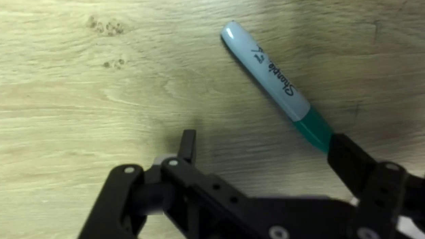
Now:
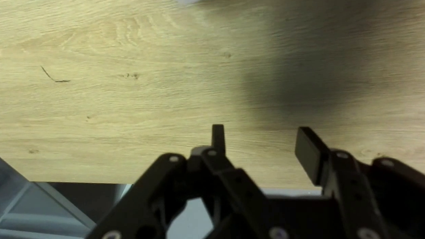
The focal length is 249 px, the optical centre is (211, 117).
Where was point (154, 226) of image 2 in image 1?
on the gripper
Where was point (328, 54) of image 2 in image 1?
out of view
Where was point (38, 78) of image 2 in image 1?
out of view
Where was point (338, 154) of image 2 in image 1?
on the gripper
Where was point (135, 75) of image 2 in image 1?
out of view
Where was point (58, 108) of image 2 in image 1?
out of view
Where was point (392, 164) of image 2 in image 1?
on the gripper
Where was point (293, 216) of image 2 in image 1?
on the gripper
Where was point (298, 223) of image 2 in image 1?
on the gripper
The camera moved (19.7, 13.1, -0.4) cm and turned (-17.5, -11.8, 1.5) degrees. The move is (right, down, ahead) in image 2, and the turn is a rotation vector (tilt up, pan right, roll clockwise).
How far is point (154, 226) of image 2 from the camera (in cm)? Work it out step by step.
Same point in image 1: it moves with the camera, so can't triangulate
Depth by eye ≈ 8.1 cm
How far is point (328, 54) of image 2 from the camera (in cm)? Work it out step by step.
Same point in image 1: out of view, so can't triangulate
Depth by eye ≈ 26.1 cm
